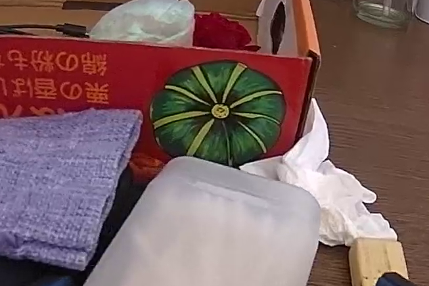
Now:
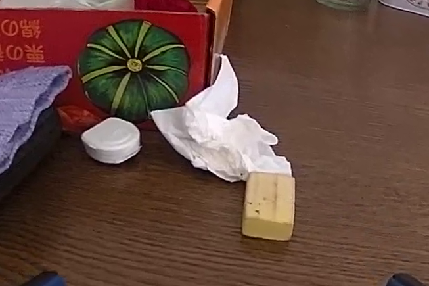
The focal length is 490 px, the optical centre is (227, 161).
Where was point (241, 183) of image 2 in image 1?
[342, 248]
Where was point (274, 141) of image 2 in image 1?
[372, 198]
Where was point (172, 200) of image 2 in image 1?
hidden
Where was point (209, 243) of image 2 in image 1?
out of view
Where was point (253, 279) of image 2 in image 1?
out of view
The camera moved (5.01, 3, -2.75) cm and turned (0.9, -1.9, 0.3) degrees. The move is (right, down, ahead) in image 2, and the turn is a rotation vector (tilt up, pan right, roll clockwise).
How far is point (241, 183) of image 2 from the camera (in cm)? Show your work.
Same point in image 1: (342, 248)
Lens distortion: small
With the camera's turn undone = (342, 248) rotated by (-0.9, 1.9, -0.3) degrees = (360, 256)
Shift in x = 360 - 241 = 119 px
Pixels from centre = 360 - 227 = 133 px
Depth = (focal length * move right - pixels from centre * move ahead) / shift = (490 * 5.01 - 133 * (-2.75)) / 119 = (2454.9 - (-365.75)) / 119 = 2820.65 / 119 = 23.7 cm
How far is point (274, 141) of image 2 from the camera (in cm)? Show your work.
Same point in image 1: (372, 198)
Lens distortion: too large to triangulate
Estimated depth: about 24.1 cm
